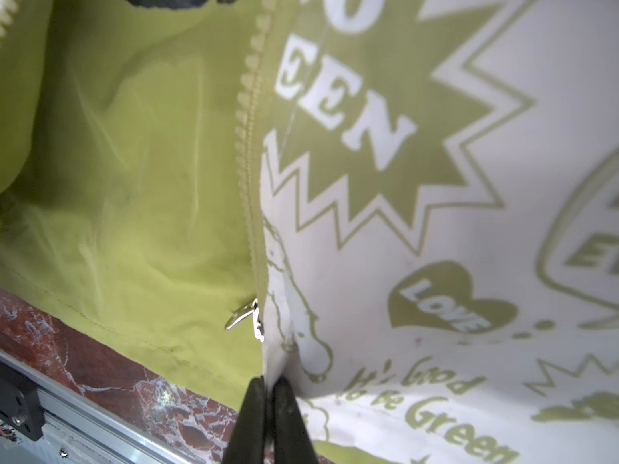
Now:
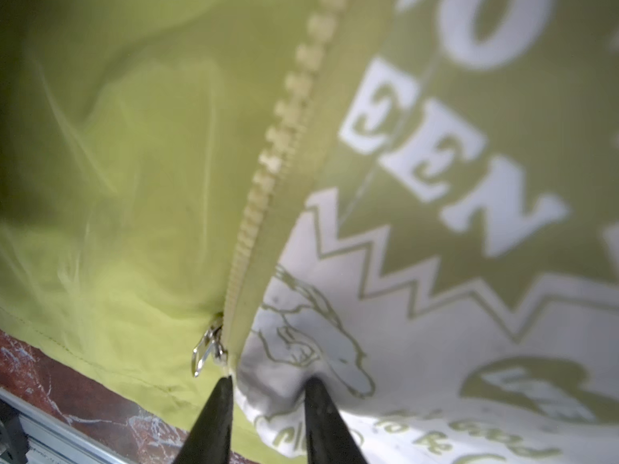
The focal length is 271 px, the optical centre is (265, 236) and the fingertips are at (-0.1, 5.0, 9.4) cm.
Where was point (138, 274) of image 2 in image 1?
[145, 238]
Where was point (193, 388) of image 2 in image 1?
[192, 347]
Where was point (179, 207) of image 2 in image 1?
[178, 177]
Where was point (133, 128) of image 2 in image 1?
[143, 111]
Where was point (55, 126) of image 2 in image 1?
[82, 117]
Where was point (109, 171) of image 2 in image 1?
[123, 151]
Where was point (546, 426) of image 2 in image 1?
[462, 341]
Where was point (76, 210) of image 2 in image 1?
[95, 188]
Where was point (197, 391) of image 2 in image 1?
[195, 350]
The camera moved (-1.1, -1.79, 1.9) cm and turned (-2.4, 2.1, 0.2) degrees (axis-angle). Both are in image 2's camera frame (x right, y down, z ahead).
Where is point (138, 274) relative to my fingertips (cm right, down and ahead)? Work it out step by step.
Same point in image 1: (145, 238)
Lens distortion: small
Without the rotation = (145, 238) rotated by (2.4, -2.1, -0.2) degrees = (133, 227)
Disparity in y = 227 - 274 = -47 px
Pixels from centre = 227 - 236 = -9 px
Depth = (focal length * move down - pixels from centre * move ahead) / disparity = (271 * (-1.79) - (-9) * 1.9) / (-47) = (-485.09 - (-17.1)) / (-47) = -467.99 / (-47) = 10.0 cm
Right of the camera = (x - centre x) * depth / focal length = (138 - 265) * 10.0 / 271 = -4.7 cm
Down from the camera = (y - centre y) * depth / focal length = (274 - 236) * 10.0 / 271 = 1.4 cm
Offset = (right, down, depth) - fingertips = (-4.7, 1.4, 10.0) - (-0.1, 5.0, 9.4) = (-4.6, -3.6, 0.6) cm
Would closing now pinch that exact spot? no
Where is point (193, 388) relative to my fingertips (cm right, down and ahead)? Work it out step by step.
Same point in image 1: (192, 347)
Lens distortion: small
Without the rotation = (192, 347) rotated by (2.4, -2.1, -0.2) degrees = (183, 335)
Disparity in y = 335 - 388 = -53 px
Pixels from centre = 335 - 236 = 99 px
Depth = (focal length * move down - pixels from centre * move ahead) / disparity = (271 * (-1.79) - 99 * 1.9) / (-53) = (-485.09 - 188.1) / (-53) = -673.19 / (-53) = 12.7 cm
Right of the camera: about -3.4 cm
Down from the camera: about 6.7 cm
Offset = (right, down, depth) - fingertips = (-3.4, 6.7, 12.7) - (-0.1, 5.0, 9.4) = (-3.3, 1.7, 3.3) cm
Would closing now pinch that exact spot? no
